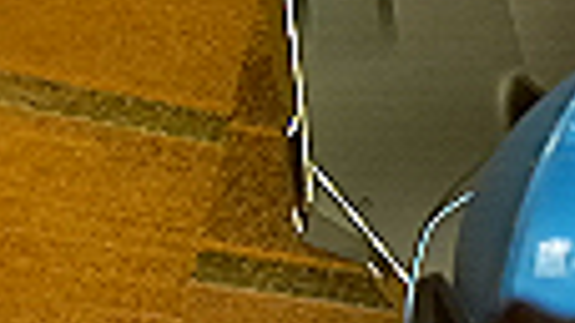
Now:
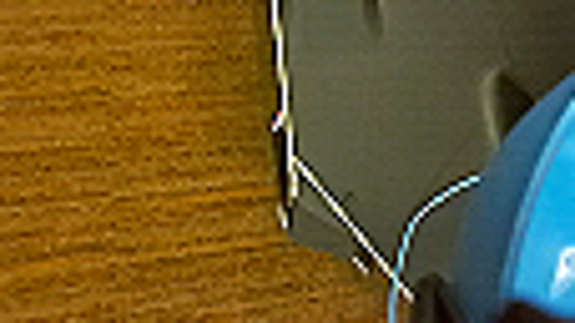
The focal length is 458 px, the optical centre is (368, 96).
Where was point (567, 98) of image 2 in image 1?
on the gripper
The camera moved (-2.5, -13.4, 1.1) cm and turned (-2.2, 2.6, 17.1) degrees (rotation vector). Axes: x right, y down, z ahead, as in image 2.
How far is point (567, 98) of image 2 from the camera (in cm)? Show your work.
Same point in image 1: it moves with the camera, so can't triangulate
Depth ≈ 12.0 cm
